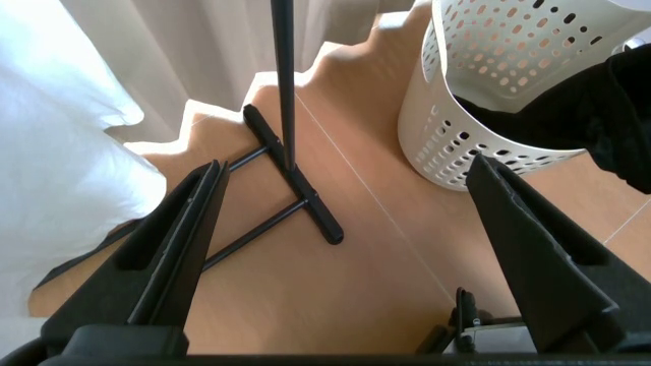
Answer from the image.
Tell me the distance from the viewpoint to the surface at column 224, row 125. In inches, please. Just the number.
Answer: 33.8
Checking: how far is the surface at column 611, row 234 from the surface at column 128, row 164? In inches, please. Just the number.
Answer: 41.9
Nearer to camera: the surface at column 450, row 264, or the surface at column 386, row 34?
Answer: surface at column 450, row 264
